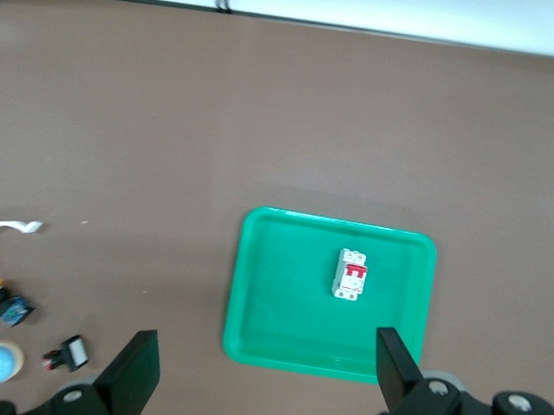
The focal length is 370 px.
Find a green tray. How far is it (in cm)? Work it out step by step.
Pixel: (287, 323)
Edge pixels: (233, 281), (426, 314)
Apparent size = √((426 - 233)² + (314 - 281)²) = 196 px
True size ≈ 33.1 cm
Distance from the camera = focal length × true size / apparent size = 370 × 33.1 / 196 = 62.5 cm
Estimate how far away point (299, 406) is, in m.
0.637
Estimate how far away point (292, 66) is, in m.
0.653
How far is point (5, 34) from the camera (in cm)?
63.5
